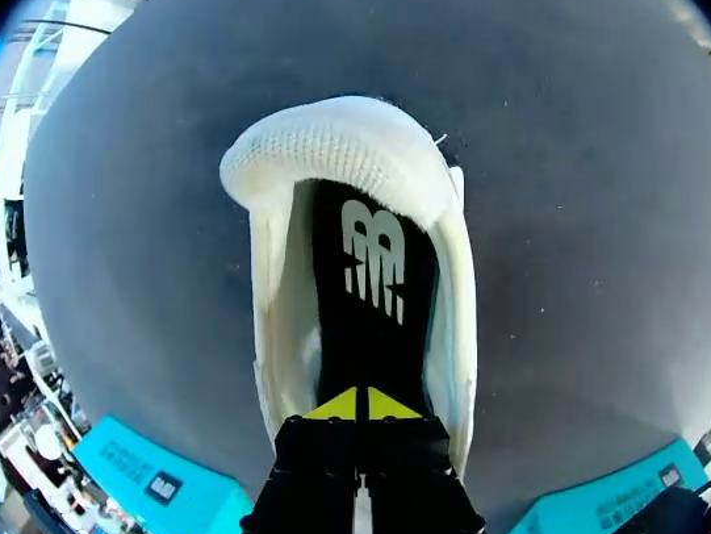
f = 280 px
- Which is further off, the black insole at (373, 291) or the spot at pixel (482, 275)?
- Between the black insole at (373, 291) and the spot at pixel (482, 275), the greater distance from the camera belongs to the spot at pixel (482, 275).
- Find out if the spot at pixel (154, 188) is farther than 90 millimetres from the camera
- Yes
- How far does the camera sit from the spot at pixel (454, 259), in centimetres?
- The spot at pixel (454, 259) has a depth from the camera of 7.0 centimetres.
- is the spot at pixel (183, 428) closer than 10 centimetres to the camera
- No
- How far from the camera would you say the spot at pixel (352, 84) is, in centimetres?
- The spot at pixel (352, 84) sits 14.5 centimetres from the camera.
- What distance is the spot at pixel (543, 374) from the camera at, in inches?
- Measured from the camera, the spot at pixel (543, 374) is 6.6 inches away.
